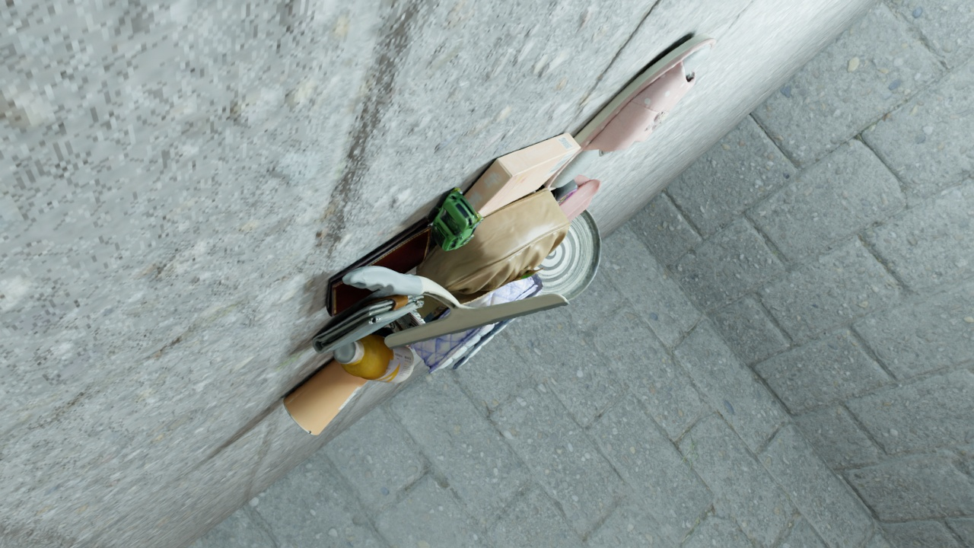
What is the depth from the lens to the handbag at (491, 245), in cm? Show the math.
Edges: (419, 275), (551, 193)
Physical span across the view ≈ 19.4 cm
Span in the image = √((551 - 419)² + (275 - 193)²) = 155 px
Focal length ≈ 700 px
Distance = focal length · physical span / span in the image = 700 · 19.4 / 155 = 87.6 cm
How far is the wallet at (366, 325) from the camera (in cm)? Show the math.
Edges: (316, 351), (420, 296)
Physical span across the view ≈ 15.0 cm
Span in the image = √((420 - 316)² + (351 - 296)²) = 118 px
Distance = focal length · physical span / span in the image = 700 · 15.0 / 118 = 89.0 cm
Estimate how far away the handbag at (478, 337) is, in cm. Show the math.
Edges: (424, 363), (540, 279)
Physical span across the view ≈ 20.9 cm
Span in the image = √((540 - 424)² + (363 - 279)²) = 143 px
Distance = focal length · physical span / span in the image = 700 · 20.9 / 143 = 102.3 cm
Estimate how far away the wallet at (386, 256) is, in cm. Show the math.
Edges: (325, 302), (430, 234)
Physical span across the view ≈ 13.0 cm
Span in the image = √((430 - 325)² + (302 - 234)²) = 125 px
Distance = focal length · physical span / span in the image = 700 · 13.0 / 125 = 72.8 cm
